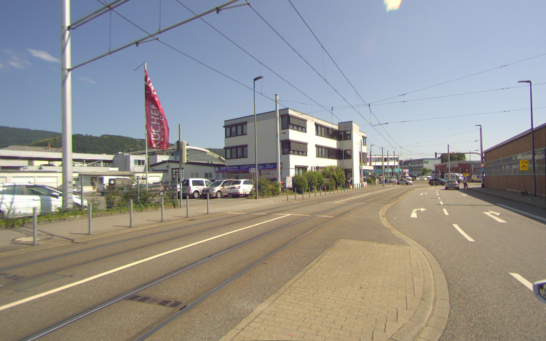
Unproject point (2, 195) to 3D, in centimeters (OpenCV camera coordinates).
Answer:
(-957, 76, 983)

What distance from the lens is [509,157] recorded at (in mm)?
30224

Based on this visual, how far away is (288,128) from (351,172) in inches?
733

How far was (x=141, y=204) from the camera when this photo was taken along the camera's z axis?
13.4 metres

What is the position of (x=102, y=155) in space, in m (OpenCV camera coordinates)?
(-44.95, -4.38, 73.10)

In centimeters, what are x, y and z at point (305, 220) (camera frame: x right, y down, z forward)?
(108, 165, 991)

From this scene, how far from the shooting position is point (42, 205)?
10793 mm

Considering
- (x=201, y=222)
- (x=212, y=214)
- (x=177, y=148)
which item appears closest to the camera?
(x=201, y=222)

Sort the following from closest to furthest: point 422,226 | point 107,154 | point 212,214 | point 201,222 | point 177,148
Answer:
1. point 422,226
2. point 201,222
3. point 212,214
4. point 177,148
5. point 107,154

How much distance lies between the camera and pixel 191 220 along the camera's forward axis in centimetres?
1089

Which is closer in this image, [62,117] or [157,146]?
[62,117]

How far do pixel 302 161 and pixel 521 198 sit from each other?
1046 inches

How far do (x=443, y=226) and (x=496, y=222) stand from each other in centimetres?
242

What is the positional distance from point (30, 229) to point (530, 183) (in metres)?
32.0

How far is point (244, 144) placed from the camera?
4417cm

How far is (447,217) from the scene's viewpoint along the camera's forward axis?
10979mm

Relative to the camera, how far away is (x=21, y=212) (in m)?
9.65

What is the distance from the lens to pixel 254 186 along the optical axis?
932 inches

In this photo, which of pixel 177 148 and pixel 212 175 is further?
pixel 212 175

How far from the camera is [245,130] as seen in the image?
44.1 metres

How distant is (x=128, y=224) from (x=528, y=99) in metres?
30.3

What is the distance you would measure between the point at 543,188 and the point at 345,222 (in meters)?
21.9

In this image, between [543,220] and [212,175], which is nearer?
[543,220]
